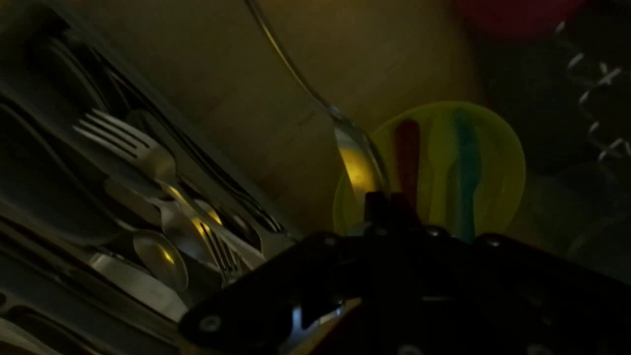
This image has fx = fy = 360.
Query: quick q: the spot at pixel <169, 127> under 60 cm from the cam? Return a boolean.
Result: true
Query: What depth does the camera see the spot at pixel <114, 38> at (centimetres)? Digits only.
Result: 24.6
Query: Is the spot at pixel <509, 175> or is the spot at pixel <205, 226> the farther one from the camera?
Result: spot at pixel <509, 175>
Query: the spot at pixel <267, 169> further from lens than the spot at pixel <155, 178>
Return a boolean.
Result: true
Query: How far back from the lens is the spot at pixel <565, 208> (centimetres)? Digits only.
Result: 36.6
